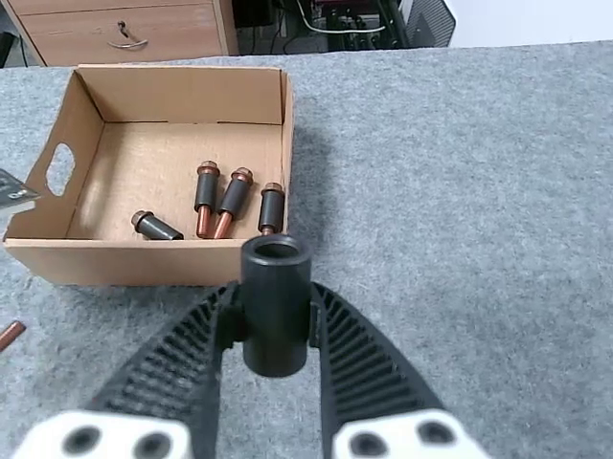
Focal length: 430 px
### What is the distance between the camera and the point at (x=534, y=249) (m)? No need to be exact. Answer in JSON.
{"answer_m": 0.35}

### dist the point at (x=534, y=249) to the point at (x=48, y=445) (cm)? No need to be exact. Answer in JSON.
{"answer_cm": 36}

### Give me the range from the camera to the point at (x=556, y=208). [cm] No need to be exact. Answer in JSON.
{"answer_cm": 36}

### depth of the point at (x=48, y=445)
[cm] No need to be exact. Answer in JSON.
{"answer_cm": 7}

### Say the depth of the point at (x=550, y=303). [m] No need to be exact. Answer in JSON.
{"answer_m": 0.32}

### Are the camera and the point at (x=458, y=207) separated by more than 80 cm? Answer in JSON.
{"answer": false}

